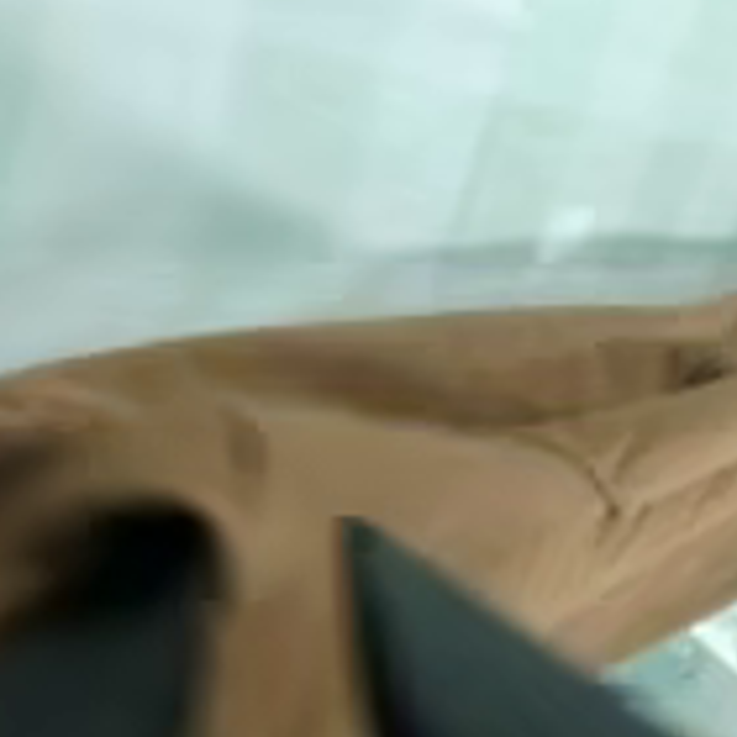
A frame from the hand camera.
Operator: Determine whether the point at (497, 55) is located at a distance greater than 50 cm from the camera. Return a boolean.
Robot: false
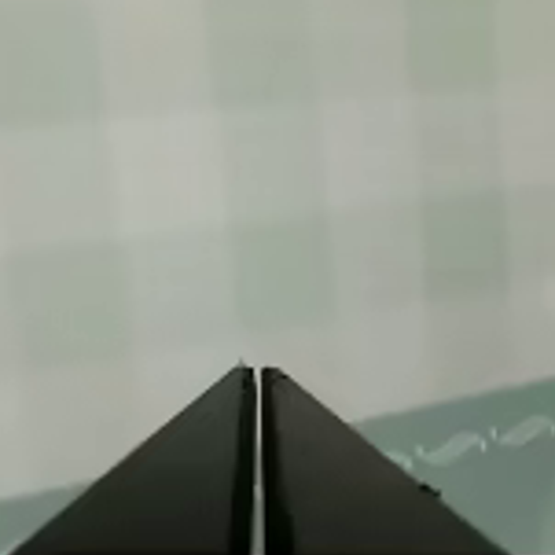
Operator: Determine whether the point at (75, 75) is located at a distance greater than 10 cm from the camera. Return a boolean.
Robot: true
